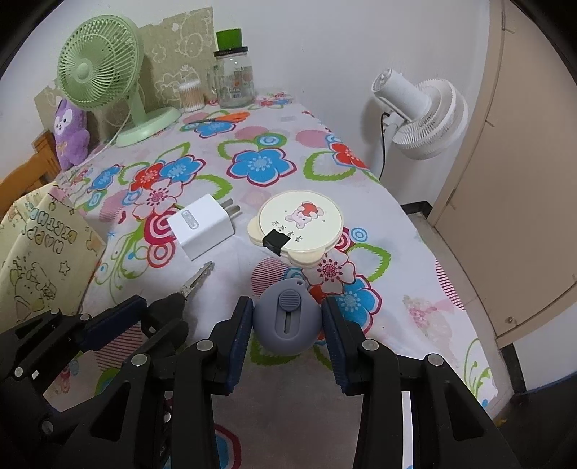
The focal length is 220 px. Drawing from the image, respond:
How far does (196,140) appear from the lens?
1.017ft

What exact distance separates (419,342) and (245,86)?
50.2 cm

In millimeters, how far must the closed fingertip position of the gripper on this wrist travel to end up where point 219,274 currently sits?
65

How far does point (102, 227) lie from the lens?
0.203 meters

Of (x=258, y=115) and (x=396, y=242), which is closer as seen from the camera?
(x=396, y=242)

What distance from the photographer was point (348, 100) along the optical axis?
57.1 cm

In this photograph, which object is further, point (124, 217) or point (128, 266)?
point (124, 217)

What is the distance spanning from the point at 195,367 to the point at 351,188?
21.3 cm

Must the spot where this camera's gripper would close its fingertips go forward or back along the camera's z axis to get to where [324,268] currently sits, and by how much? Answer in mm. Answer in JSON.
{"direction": "forward", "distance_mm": 37}

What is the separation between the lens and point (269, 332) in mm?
109

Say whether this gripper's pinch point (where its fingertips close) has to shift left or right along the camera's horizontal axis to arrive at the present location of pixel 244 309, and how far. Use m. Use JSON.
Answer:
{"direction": "left", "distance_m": 0.022}

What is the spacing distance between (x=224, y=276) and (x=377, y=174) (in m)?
0.874

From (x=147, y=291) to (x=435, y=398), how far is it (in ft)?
0.641

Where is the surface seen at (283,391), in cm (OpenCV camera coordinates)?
(-0.2, 8.7, 11.4)

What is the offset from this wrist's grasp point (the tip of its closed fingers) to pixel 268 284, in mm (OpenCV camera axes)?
(-14, -10, 30)

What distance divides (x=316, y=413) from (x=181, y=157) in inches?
13.16

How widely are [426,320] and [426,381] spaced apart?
0.317 feet

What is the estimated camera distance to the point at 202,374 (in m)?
0.062

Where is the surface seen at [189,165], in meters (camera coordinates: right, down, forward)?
(-0.129, -0.108, 0.262)

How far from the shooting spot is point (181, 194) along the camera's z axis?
0.224 metres

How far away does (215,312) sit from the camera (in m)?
0.146

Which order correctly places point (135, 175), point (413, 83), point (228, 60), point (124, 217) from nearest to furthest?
point (124, 217), point (135, 175), point (228, 60), point (413, 83)

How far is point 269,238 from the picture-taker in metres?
0.172

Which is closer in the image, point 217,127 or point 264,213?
point 264,213

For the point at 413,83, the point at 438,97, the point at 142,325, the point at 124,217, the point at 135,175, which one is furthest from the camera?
the point at 413,83

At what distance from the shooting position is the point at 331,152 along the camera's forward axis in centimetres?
26.6

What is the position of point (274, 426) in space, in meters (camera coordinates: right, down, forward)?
(-0.007, 0.106, 0.100)
